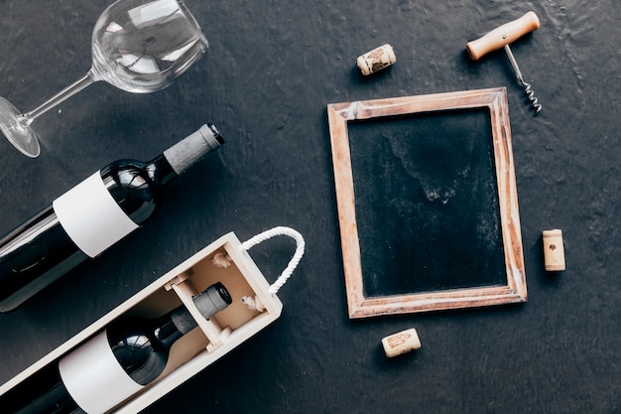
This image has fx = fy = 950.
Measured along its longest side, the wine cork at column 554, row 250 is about 46 millimeters.
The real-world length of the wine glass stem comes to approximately 91 millimeters.
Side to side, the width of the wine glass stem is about 9 millimeters.
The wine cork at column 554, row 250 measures 22 millimeters across.
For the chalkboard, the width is 196 millimeters.
